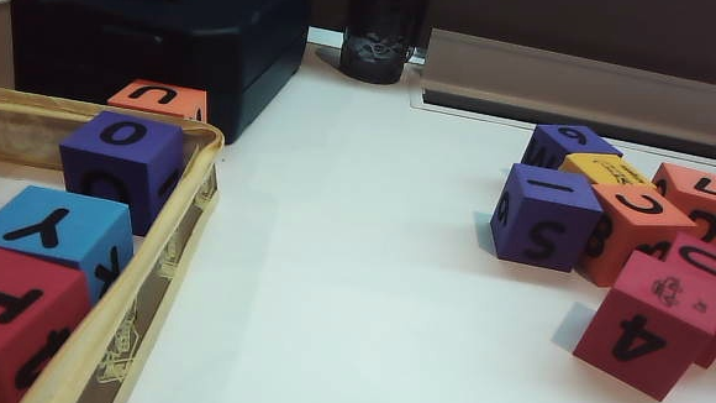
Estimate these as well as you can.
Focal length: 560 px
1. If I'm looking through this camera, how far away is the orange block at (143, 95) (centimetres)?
37.6 centimetres
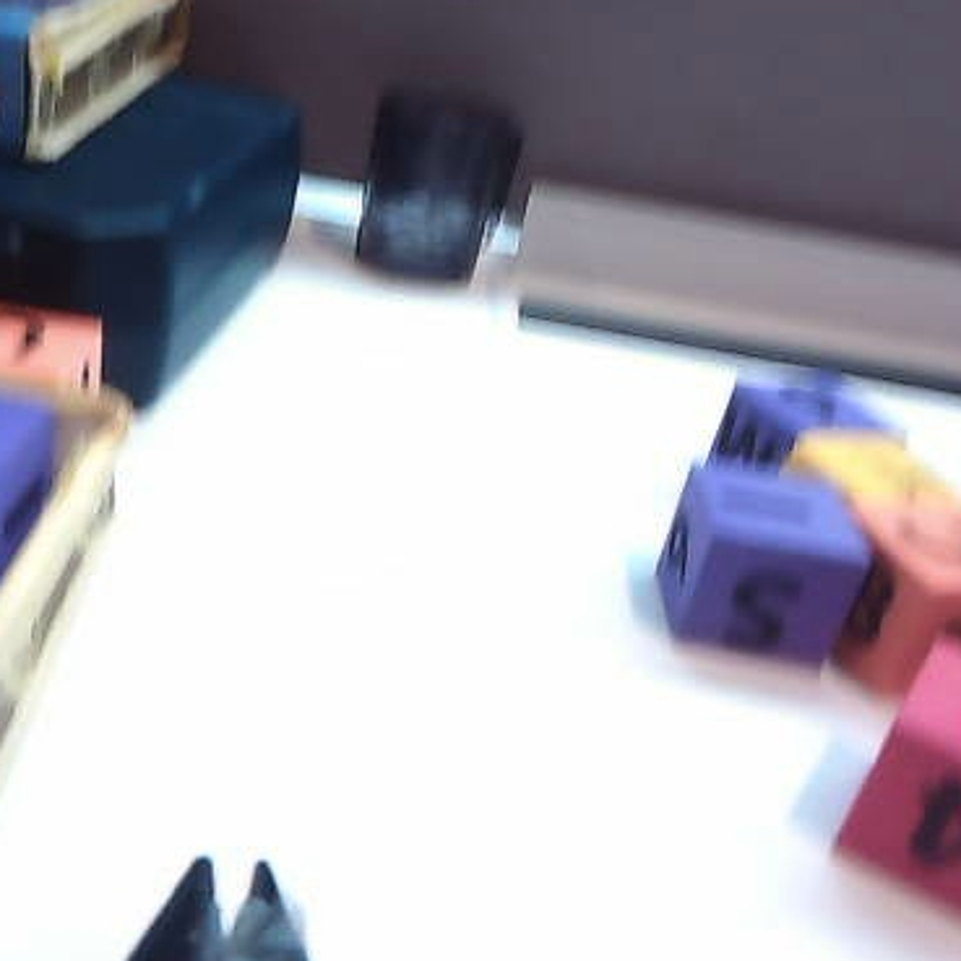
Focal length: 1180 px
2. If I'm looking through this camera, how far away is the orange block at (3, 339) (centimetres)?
42.0 centimetres
